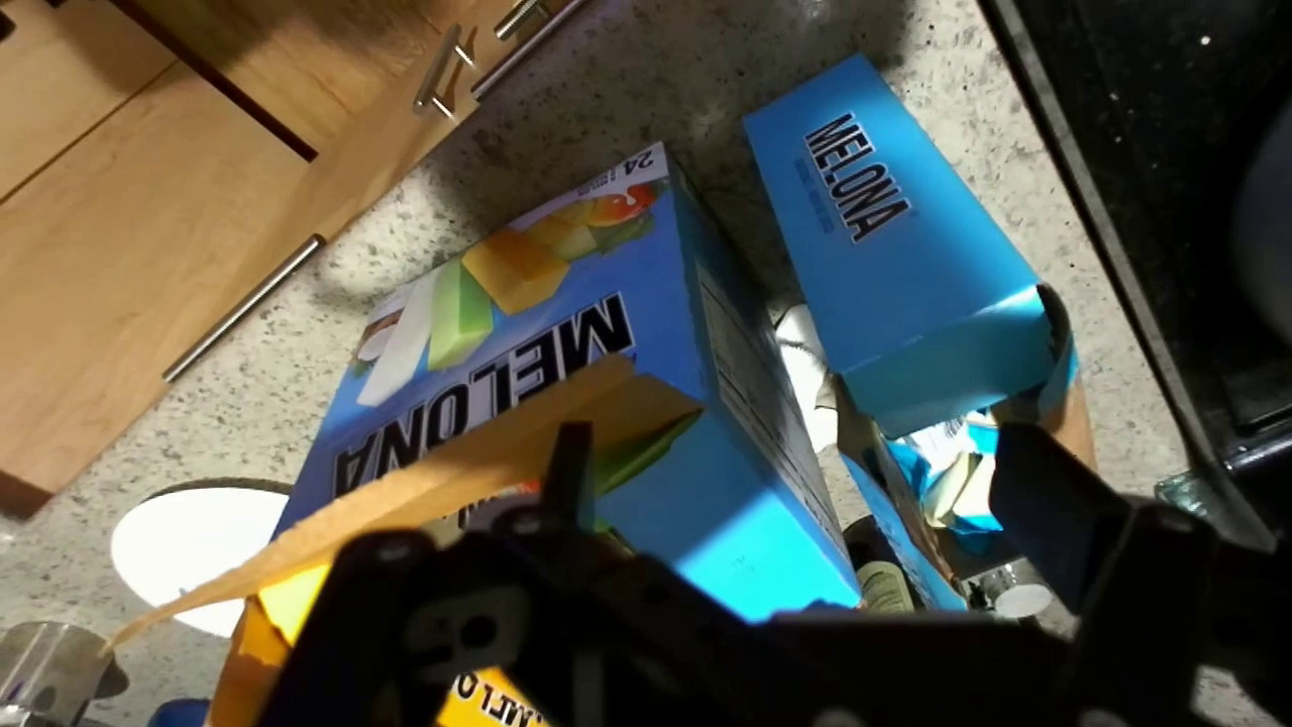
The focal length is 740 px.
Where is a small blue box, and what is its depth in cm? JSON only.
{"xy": [917, 279], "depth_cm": 23.9}
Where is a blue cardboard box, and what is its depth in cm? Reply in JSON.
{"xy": [603, 279], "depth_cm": 32.6}
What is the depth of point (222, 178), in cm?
105.3
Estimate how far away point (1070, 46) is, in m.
0.32
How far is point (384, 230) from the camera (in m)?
0.43
